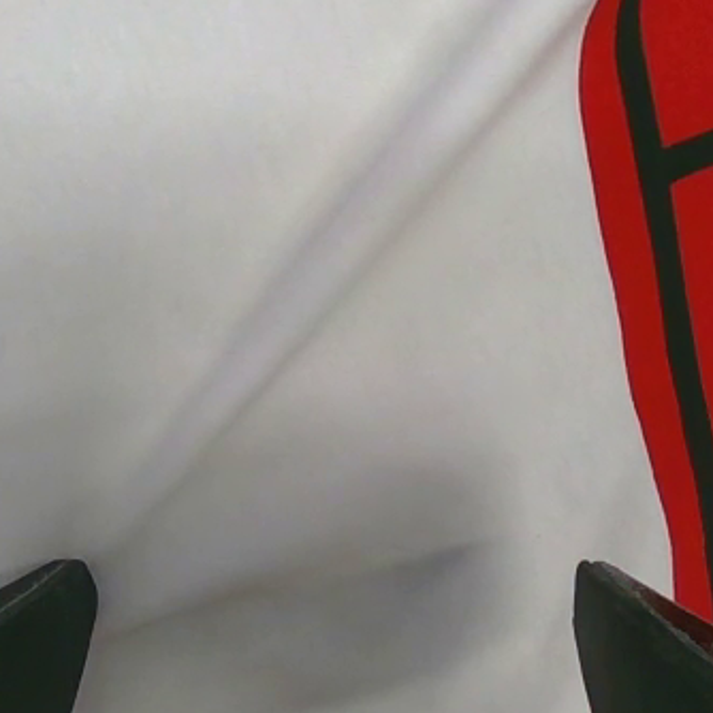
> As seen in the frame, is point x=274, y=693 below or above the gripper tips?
Point x=274, y=693 appears below the gripper tips in the frame.
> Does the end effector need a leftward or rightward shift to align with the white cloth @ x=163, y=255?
I'd say left.
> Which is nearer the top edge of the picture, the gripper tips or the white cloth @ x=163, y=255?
The white cloth @ x=163, y=255 is nearer the top of the picture than the gripper tips.
